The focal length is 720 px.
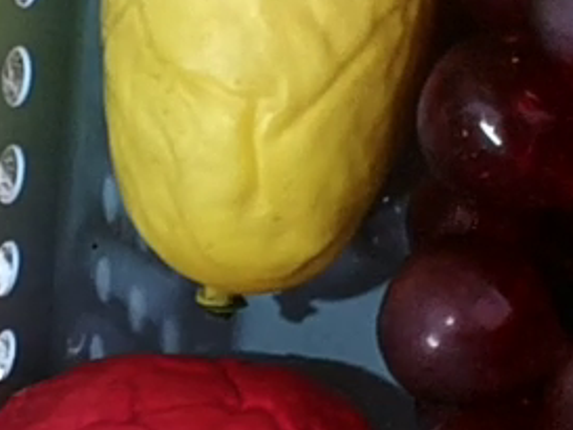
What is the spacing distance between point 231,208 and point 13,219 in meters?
0.042

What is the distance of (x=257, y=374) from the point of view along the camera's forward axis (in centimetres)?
8.9

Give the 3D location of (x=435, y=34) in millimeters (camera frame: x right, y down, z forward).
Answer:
(18, -21, 82)

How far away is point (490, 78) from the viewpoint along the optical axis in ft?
0.238

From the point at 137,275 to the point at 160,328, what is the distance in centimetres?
1.0

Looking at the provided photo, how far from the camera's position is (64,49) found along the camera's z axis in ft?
0.359

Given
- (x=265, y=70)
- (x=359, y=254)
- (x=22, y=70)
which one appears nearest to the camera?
(x=265, y=70)

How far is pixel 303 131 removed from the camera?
7.3 centimetres

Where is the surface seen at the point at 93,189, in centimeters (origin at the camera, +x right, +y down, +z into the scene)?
(-3.4, -0.4, 12.2)

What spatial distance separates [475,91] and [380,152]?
0.013 m

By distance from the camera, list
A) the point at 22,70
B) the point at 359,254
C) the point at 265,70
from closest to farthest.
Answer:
the point at 265,70 → the point at 22,70 → the point at 359,254

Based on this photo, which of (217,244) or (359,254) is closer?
(217,244)

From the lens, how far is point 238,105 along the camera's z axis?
7.1 cm

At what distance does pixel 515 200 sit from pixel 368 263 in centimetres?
4.8

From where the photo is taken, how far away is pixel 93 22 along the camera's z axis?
0.379 ft

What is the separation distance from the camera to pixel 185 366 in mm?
88

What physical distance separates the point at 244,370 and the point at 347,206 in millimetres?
25

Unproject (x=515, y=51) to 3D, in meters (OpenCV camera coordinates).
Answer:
(0.025, -0.017, 0.073)

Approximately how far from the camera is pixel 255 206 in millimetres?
77

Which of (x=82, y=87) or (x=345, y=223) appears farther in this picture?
(x=82, y=87)

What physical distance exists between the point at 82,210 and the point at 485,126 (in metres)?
0.076

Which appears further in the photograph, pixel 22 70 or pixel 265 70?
pixel 22 70

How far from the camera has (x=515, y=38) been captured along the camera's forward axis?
0.074 meters
